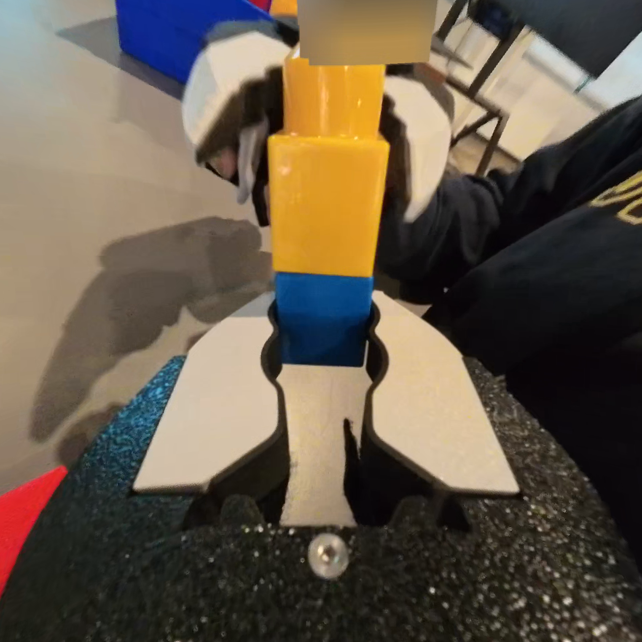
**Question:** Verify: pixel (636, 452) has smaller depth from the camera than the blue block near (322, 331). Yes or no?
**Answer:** No.

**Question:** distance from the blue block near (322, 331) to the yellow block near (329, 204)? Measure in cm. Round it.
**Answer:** 4 cm.

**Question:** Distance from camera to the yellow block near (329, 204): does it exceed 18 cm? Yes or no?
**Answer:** No.

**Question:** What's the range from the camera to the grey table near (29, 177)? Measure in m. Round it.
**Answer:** 0.23 m.

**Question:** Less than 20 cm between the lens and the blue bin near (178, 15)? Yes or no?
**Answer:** No.

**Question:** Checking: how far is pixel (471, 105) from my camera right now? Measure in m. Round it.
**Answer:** 3.41 m.

